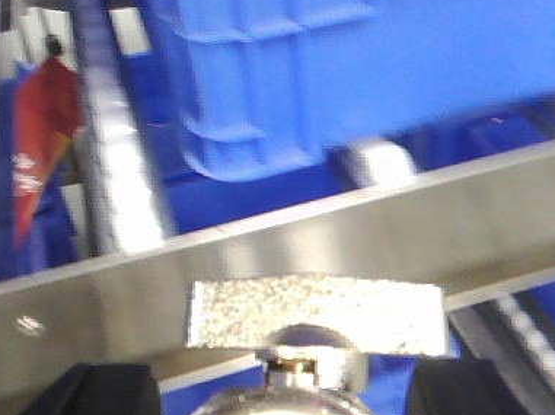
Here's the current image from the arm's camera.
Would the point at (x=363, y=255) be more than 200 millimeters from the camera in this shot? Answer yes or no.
Yes

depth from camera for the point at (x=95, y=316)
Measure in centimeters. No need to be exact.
Looks like 33 centimeters.

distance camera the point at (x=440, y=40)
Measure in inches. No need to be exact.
16 inches.

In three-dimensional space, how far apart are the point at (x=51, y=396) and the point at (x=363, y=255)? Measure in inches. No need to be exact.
Around 11 inches.

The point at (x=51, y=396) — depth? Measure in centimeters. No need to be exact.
About 10 centimeters.

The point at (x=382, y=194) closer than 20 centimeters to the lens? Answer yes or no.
No

